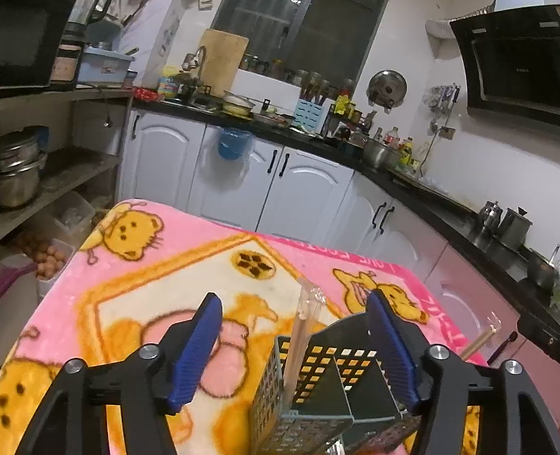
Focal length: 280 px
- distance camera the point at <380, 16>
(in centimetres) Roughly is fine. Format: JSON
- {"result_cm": 152}
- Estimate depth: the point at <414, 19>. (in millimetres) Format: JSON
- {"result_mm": 1504}
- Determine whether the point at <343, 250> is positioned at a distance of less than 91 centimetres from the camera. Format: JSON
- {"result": false}
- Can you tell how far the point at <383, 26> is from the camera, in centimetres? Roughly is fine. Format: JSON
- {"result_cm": 154}
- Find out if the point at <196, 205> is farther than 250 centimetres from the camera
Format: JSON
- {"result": false}
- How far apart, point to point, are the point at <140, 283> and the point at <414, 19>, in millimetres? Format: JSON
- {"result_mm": 2417}
